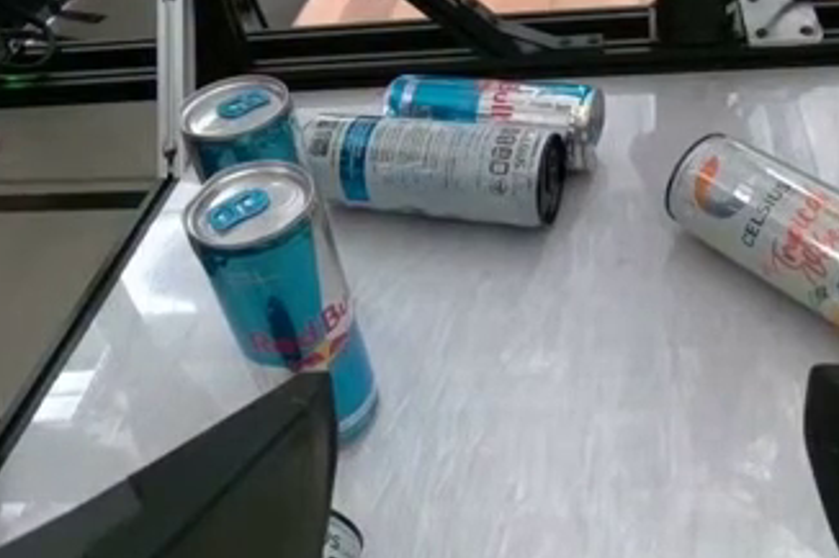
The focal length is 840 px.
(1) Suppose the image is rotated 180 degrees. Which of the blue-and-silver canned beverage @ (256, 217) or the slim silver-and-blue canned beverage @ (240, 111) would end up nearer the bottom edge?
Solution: The slim silver-and-blue canned beverage.
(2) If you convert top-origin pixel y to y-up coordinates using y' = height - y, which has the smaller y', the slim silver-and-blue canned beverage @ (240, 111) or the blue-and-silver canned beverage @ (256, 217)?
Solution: The blue-and-silver canned beverage.
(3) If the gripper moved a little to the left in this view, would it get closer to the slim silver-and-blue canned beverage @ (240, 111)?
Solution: Yes.
